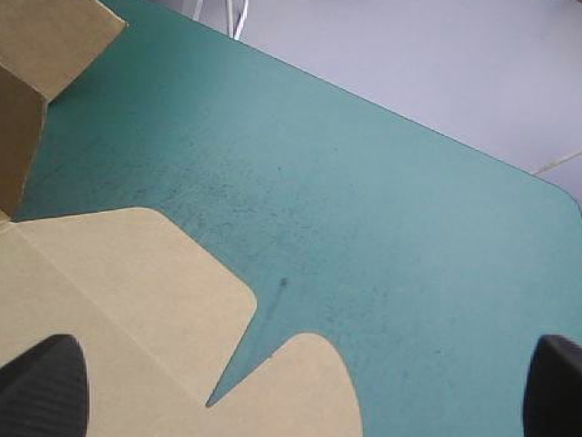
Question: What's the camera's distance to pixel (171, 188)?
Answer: I'd estimate 49.9 cm.

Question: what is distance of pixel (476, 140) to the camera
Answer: It's about 223.6 cm away.

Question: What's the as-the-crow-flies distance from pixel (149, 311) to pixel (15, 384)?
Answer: Somewhere around 31.5 cm.

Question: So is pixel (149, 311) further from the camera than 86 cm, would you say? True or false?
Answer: False

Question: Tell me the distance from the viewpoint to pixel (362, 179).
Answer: 62.0 cm or so.

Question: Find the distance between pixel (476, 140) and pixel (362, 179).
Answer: Roughly 174.0 cm.

